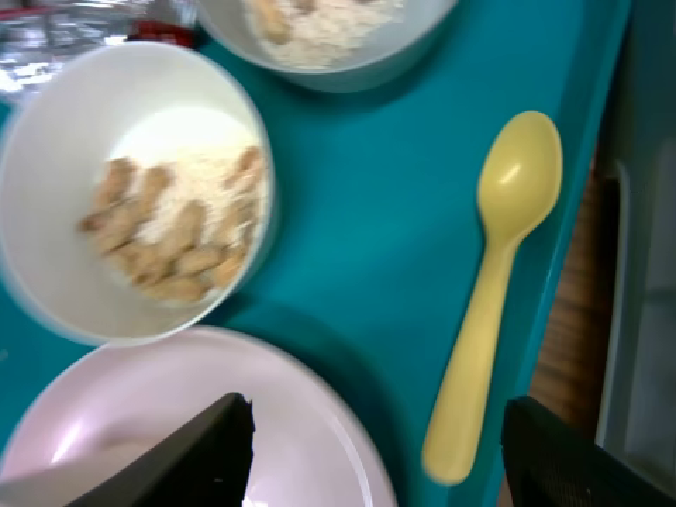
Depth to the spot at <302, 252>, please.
Around 21.8 cm
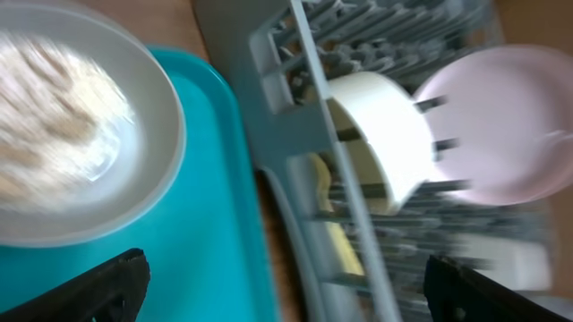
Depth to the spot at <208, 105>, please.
Around 23.9 cm
